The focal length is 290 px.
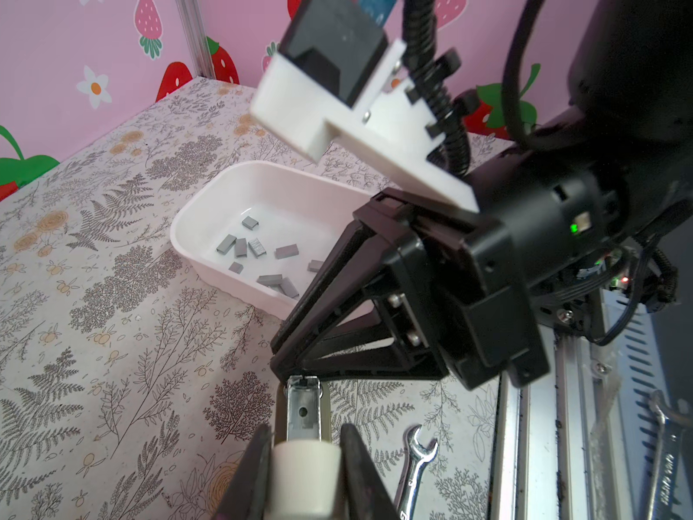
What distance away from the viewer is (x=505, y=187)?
13.0cm

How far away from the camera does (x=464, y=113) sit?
0.421ft

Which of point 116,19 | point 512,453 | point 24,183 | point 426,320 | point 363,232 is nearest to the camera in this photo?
point 426,320

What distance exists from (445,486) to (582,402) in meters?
0.149

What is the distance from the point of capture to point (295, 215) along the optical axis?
39.7 cm

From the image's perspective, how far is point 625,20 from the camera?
9.9 cm

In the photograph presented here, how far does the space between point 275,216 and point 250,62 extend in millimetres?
496

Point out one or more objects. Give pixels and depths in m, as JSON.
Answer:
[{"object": "cream stapler", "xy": [303, 454], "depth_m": 0.074}, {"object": "white tray", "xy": [192, 205], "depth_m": 0.315}, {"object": "staples", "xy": [259, 251], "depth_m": 0.355}]

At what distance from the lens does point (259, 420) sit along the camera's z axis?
24.8 cm

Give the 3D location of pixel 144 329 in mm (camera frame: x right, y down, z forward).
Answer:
(-220, 71, 286)

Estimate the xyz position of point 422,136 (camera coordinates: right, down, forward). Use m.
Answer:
(0.030, -0.047, 0.127)

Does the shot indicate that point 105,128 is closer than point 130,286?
No

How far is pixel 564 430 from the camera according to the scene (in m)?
0.276

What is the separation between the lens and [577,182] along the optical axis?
4.92 inches

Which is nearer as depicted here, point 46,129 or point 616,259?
point 616,259

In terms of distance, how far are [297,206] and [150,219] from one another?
0.212 m

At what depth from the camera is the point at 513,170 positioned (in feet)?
0.440

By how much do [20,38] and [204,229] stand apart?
1.407ft
